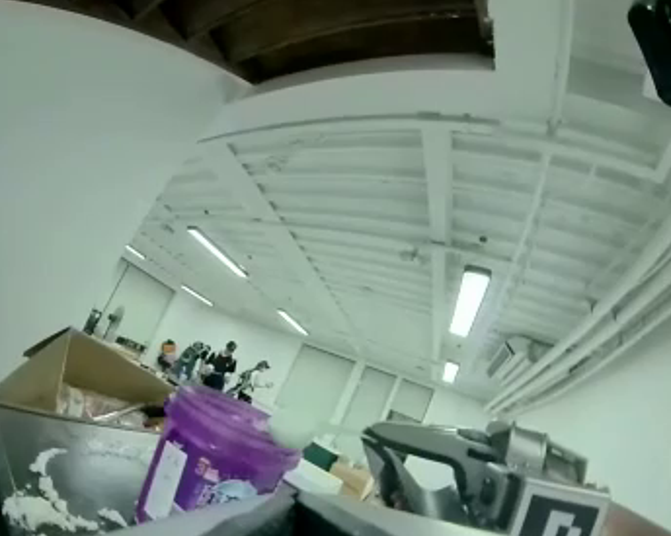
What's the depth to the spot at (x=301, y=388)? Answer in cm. 432.6 cm
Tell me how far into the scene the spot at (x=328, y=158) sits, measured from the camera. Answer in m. 2.181 m
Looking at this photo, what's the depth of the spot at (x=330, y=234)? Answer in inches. 119.4 in
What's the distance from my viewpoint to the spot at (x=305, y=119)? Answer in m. 1.631 m
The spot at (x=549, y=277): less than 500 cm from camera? yes
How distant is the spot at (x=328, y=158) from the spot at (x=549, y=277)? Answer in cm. 187.4 cm
